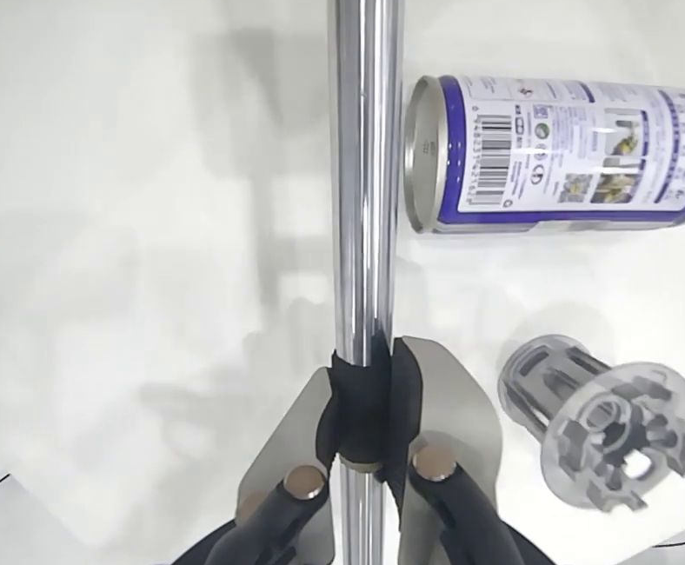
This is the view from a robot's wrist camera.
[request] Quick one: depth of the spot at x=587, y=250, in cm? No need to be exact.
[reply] 17 cm
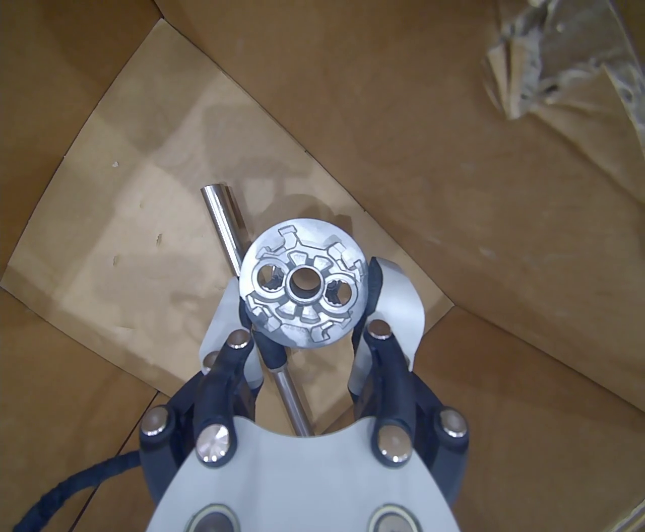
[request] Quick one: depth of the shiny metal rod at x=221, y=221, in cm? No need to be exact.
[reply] 15 cm
